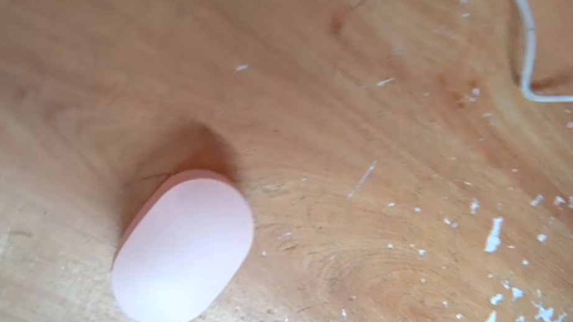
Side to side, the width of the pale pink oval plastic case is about 4 cm.
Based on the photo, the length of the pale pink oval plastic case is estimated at 6 cm.
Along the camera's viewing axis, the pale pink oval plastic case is 15 cm out.
